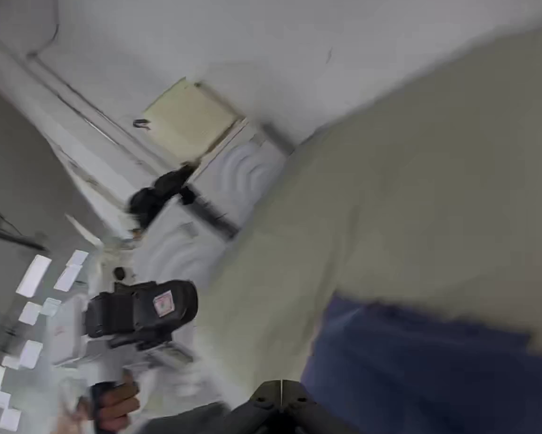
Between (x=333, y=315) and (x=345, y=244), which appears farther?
(x=345, y=244)

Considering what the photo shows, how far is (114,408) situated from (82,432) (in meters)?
0.058

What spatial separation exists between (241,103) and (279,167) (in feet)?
1.861

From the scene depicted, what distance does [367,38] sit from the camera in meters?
0.924

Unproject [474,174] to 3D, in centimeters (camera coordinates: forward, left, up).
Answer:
(25.2, -23.3, 6.0)

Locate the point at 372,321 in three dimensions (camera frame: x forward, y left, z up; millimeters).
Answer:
(243, -103, -103)

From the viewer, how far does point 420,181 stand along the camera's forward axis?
0.340 metres

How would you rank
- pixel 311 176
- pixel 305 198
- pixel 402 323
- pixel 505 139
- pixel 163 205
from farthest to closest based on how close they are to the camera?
pixel 163 205, pixel 311 176, pixel 305 198, pixel 505 139, pixel 402 323

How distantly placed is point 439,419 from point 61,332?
0.352 meters

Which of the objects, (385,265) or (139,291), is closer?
(139,291)

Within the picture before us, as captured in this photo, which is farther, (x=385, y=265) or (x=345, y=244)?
(x=345, y=244)

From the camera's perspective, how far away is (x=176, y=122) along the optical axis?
1453 millimetres

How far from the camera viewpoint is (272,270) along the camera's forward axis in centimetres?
59.4

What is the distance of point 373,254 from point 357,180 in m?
0.235

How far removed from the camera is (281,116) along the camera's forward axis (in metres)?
1.599

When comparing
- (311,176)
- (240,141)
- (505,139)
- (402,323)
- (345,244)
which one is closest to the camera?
(402,323)

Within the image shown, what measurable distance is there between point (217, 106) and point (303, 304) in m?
1.472

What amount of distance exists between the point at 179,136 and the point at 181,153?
0.164m

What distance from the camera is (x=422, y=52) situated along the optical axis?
830mm

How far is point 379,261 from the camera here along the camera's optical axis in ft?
1.002

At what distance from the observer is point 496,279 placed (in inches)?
6.24

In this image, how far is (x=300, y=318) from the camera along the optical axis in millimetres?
374

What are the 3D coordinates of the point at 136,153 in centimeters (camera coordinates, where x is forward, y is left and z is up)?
(206.3, 111.4, 57.0)
